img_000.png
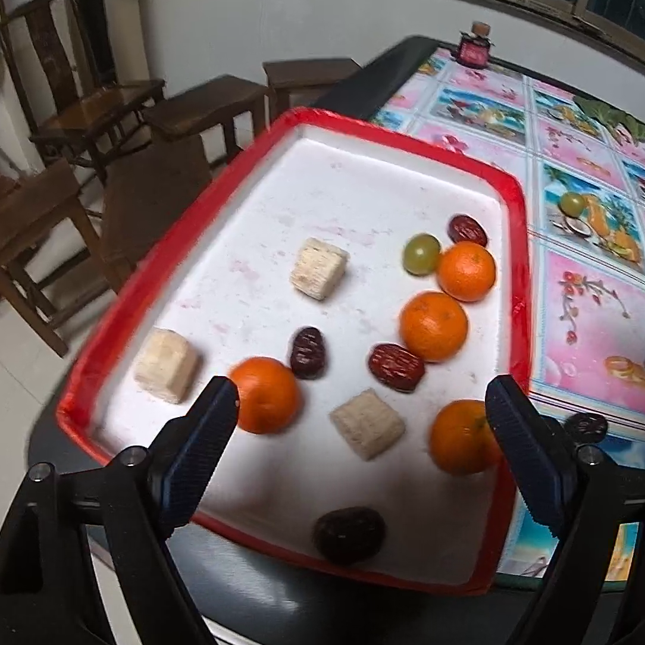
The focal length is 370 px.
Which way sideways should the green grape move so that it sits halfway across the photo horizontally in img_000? Left.
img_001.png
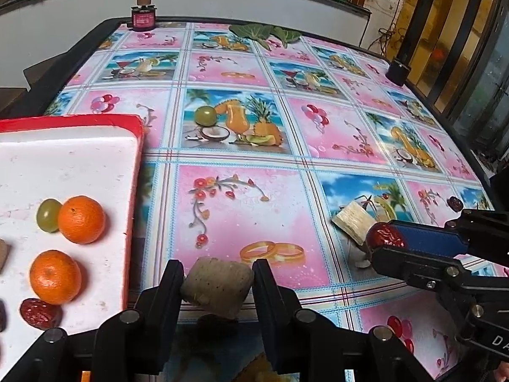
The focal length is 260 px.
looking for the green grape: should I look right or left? Left.
